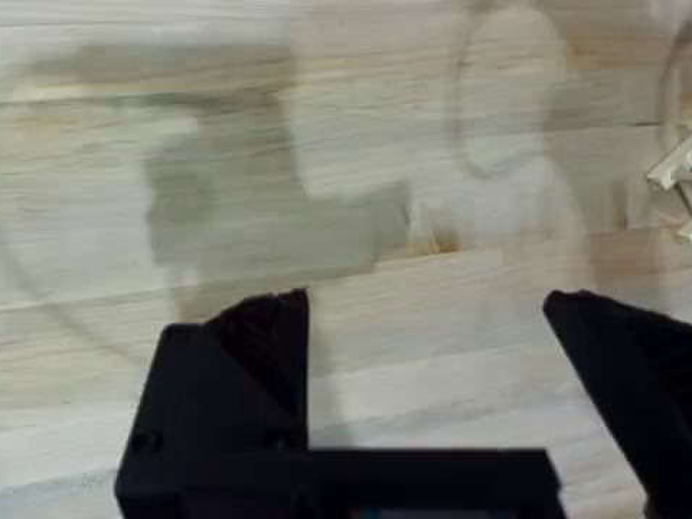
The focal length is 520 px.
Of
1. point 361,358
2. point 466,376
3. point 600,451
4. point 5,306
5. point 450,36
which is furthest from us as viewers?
point 600,451

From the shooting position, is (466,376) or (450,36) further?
(466,376)

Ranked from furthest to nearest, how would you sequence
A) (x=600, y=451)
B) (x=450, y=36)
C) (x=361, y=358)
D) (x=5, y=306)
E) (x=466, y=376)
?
(x=600, y=451), (x=466, y=376), (x=361, y=358), (x=450, y=36), (x=5, y=306)

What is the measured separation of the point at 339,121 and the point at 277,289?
135mm

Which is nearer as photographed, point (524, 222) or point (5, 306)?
point (5, 306)

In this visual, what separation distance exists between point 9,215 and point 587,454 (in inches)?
21.58

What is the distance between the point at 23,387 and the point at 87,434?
59 millimetres

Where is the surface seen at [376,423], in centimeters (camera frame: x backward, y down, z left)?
(-45.7, 14.2, -2.6)

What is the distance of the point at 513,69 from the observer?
1.387 ft

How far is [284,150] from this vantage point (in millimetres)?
385

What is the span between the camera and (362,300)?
1.404ft

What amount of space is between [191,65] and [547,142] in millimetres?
288

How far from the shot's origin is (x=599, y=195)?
0.47 meters

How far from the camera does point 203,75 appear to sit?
1.175 ft

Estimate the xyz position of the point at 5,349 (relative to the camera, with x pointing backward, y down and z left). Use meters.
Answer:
(-0.357, 0.064, 0.243)

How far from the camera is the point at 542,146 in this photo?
44.4 centimetres

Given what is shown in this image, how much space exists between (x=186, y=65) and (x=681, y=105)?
1.358 ft

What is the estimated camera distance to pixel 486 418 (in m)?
0.49

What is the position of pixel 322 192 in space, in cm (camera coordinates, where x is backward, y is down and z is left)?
(-39.9, -5.1, 1.8)

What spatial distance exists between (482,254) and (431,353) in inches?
3.73

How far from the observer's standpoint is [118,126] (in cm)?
34.9

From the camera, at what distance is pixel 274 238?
1.300ft

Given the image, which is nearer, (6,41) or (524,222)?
(6,41)
